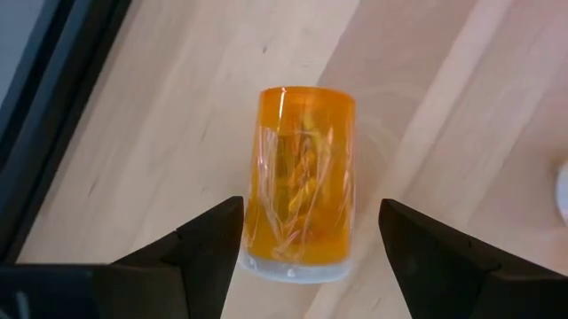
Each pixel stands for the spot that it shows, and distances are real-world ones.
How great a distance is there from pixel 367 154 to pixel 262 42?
0.245 feet

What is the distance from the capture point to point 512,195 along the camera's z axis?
133mm

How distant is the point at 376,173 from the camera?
0.138 m

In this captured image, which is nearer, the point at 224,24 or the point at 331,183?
the point at 331,183

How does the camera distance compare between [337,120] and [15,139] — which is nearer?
[337,120]

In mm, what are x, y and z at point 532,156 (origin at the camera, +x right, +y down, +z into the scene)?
(114, -3, 132)

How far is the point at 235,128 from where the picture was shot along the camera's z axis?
0.467ft

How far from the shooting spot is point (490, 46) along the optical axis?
131mm

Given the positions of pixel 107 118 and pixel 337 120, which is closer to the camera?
pixel 337 120

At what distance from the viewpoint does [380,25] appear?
13.5 cm

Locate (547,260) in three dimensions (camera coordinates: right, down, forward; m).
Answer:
(0.122, 0.046, 0.134)

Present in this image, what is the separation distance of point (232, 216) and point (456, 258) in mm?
63

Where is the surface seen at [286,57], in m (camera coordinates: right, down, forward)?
(0.000, -0.051, 0.139)

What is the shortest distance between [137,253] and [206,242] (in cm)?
1.6

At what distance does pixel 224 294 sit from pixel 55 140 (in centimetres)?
11.9

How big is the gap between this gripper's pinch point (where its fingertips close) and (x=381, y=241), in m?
0.050

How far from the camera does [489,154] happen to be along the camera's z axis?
13.4cm

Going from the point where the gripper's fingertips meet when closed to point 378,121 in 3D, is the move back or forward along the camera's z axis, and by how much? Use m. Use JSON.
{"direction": "forward", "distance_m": 0.027}

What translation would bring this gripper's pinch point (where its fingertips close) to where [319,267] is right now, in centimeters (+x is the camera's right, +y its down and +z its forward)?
(0.0, 1.4, -1.9)

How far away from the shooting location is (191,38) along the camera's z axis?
0.142 m

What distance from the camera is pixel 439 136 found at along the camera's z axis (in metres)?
0.135

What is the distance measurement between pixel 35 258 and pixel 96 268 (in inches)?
6.29

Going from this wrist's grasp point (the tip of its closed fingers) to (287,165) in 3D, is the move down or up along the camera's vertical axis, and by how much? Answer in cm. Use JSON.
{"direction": "up", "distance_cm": 1.8}

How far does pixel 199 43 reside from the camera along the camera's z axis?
142 mm

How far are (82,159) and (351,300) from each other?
154 mm
